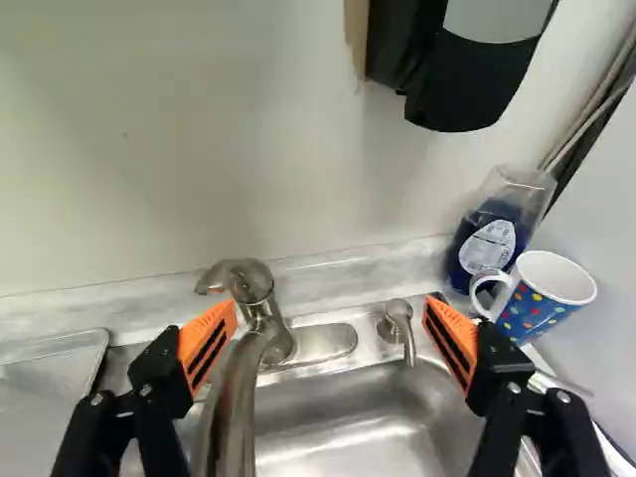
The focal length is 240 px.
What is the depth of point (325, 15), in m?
0.20
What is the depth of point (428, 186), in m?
0.35
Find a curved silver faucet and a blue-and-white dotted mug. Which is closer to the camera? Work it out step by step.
Curved silver faucet: at (239, 397), depth: about 15.4 cm
Blue-and-white dotted mug: at (535, 311), depth: about 29.8 cm
Compare the depths: 15.4 < 29.8
Closer: curved silver faucet
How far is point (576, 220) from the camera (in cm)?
30.3
